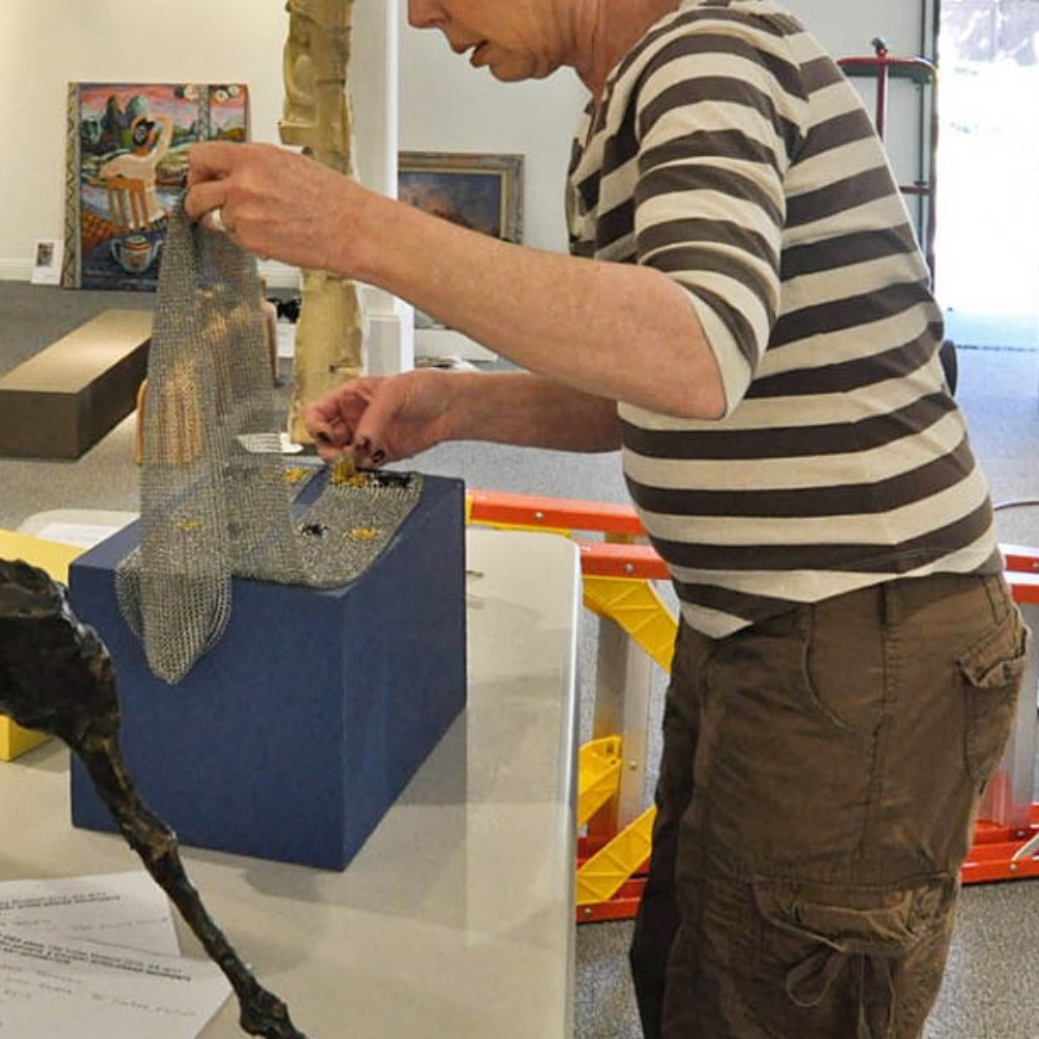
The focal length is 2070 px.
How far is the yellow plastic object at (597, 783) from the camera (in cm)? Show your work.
Opposite edges: (588, 741), (585, 828)
True size ~ 15.4 cm
Apparent size = sqrt((588 - 585)**2 + (828 - 741)**2) = 87 px
Depth = focal length * true size / apparent size = 2070 * 15.4 / 87 = 366.4 cm
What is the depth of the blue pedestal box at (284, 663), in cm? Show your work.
Opposite edges: (326, 468), (326, 872)
True size ~ 29.9 cm
Apparent size = 872 - 468 = 404 px
Depth = focal length * true size / apparent size = 2070 * 29.9 / 404 = 153.2 cm
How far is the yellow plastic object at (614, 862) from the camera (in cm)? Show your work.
Opposite edges: (652, 805), (577, 907)
True size ~ 21.3 cm
Apparent size = sqrt((652 - 577)**2 + (907 - 805)**2) = 127 px
Depth = focal length * true size / apparent size = 2070 * 21.3 / 127 = 347.2 cm
